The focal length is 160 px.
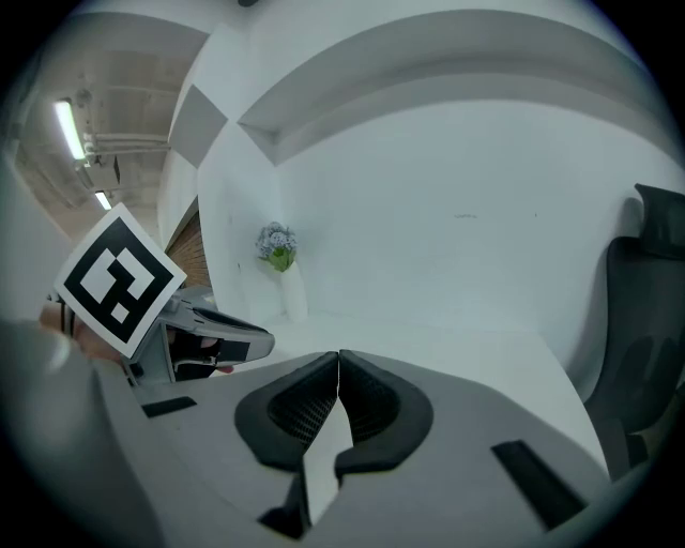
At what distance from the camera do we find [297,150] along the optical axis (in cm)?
48.1

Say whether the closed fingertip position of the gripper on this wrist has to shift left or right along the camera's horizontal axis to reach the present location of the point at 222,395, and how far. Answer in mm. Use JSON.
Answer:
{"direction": "left", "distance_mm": 44}

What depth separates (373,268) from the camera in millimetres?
448

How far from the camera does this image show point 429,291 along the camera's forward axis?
383 mm

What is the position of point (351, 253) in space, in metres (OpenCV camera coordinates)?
(0.026, -0.052, 0.470)

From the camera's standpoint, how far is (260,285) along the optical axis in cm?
51.9

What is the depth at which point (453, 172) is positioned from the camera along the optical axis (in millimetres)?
294

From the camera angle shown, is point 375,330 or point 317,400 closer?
point 317,400

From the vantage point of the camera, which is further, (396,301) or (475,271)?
(396,301)

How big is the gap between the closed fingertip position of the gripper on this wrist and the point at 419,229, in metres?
0.36

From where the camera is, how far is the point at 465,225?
31.1 centimetres

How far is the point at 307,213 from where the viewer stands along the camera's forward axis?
1.697 feet

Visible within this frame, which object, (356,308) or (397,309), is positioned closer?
(397,309)

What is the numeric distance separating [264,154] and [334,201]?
361mm

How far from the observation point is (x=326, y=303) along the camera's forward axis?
56.1 cm

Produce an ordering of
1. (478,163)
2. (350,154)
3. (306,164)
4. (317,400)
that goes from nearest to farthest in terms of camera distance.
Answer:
(317,400) → (478,163) → (350,154) → (306,164)

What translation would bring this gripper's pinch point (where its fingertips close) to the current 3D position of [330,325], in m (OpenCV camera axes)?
(-0.032, 0.119, 0.382)

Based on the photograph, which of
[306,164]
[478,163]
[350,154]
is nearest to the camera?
[478,163]

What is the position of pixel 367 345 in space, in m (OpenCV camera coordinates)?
(0.062, 0.185, 0.379)

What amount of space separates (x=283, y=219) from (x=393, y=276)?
0.45 m

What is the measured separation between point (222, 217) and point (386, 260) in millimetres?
557

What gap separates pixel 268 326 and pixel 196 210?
1.27 m

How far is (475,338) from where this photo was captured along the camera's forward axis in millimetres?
310

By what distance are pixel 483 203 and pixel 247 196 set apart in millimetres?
666

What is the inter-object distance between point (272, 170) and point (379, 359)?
0.69 metres

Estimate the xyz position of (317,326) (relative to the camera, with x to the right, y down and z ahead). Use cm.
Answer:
(-8.0, 17.7, 49.0)

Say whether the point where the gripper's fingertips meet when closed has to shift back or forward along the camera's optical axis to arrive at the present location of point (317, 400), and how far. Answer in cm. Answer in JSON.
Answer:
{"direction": "back", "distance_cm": 2.9}
